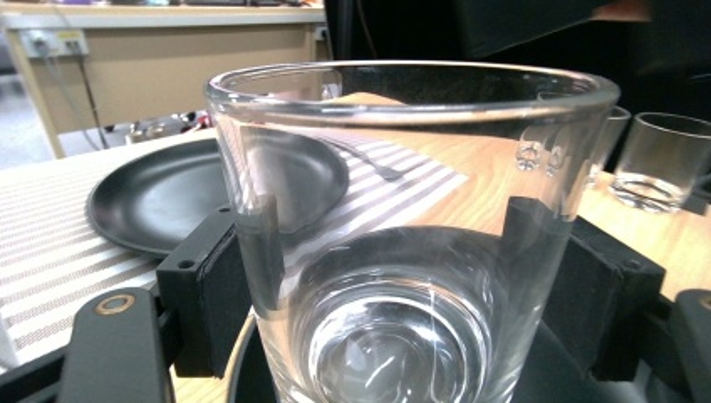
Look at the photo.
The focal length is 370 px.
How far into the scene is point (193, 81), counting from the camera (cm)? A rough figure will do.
~157 centimeters
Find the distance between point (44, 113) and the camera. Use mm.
~1277 millimeters
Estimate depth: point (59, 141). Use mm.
~1352 millimeters
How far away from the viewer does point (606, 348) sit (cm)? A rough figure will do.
~6 centimeters
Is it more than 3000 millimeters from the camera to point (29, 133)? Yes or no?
no
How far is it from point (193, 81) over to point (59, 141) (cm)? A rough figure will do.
~55 centimeters
